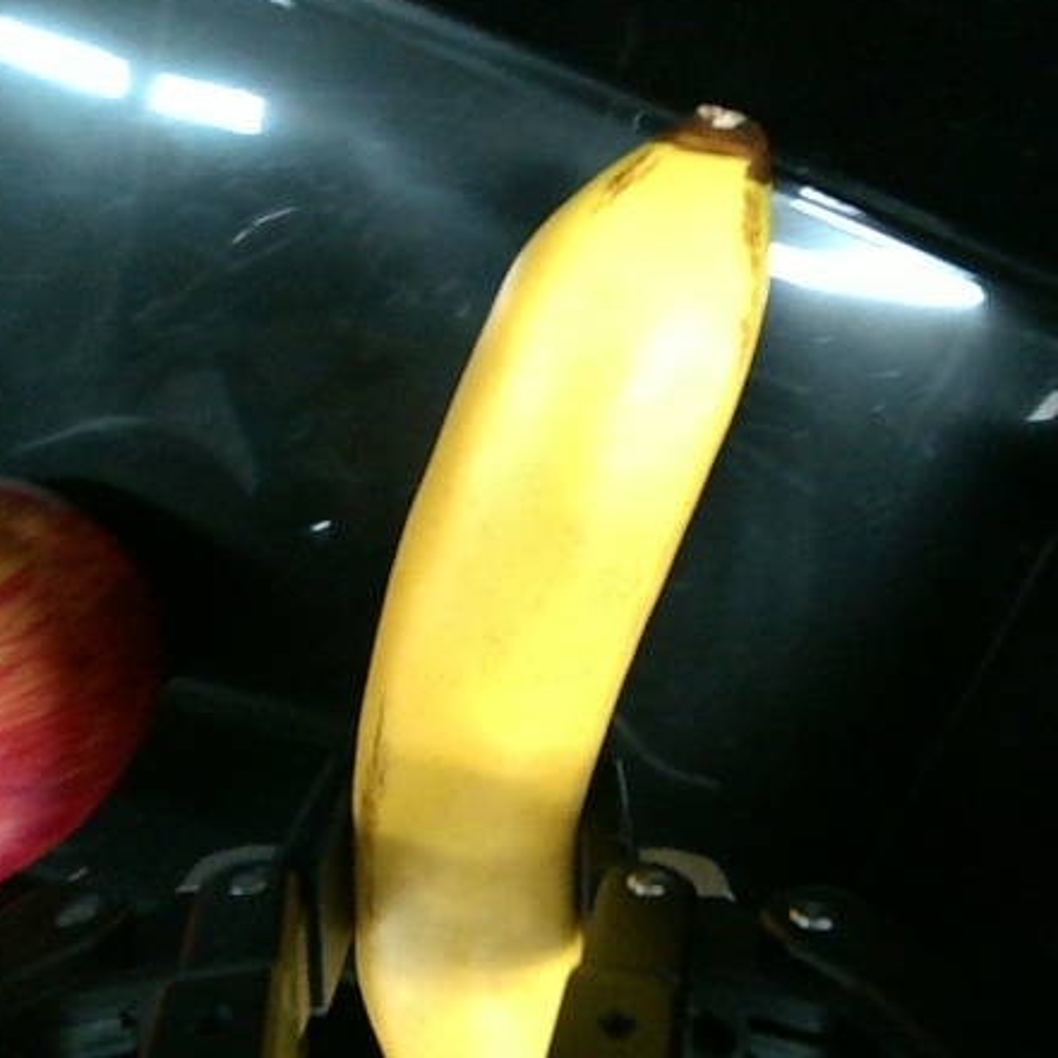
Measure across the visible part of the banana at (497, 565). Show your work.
True span ≈ 3.6 cm
Opposite edges: (401, 538), (650, 610)
Span in pixels = √((650 − 401)² + (610 − 538)²) = 259 px
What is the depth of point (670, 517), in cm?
12.4
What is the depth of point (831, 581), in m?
0.207
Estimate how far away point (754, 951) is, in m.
0.110
